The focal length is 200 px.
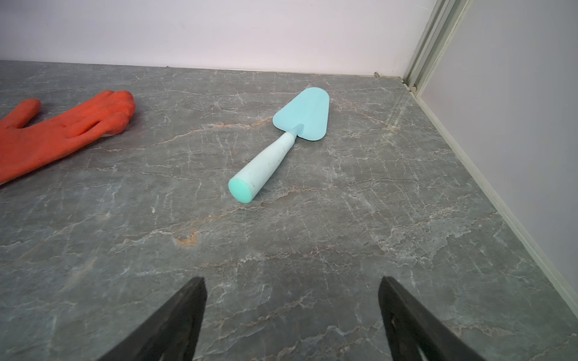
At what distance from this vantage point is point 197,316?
0.092 metres

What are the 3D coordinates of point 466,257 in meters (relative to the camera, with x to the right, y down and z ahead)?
(0.154, 0.067, 0.177)

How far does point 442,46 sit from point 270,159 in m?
0.377

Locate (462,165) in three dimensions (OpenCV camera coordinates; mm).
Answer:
(213, -12, 250)

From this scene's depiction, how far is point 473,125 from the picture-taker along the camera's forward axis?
0.292 meters

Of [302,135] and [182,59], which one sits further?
[182,59]

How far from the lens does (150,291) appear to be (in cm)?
14.9

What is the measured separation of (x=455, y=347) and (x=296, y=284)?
4.31 inches

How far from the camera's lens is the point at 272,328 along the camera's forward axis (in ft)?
0.454

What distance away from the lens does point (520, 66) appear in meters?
0.246

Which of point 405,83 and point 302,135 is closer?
point 302,135

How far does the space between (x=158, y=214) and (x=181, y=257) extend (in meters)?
0.049

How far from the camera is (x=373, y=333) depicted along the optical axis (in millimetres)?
140

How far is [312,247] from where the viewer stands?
0.175 meters

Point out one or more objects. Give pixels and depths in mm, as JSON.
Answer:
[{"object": "orange glove", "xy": [63, 131], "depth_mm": 231}, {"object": "light-blue trowel", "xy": [291, 134], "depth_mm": 245}]

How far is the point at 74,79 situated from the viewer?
32.8 cm

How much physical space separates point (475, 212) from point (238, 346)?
24.4cm

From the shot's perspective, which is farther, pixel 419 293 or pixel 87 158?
pixel 87 158
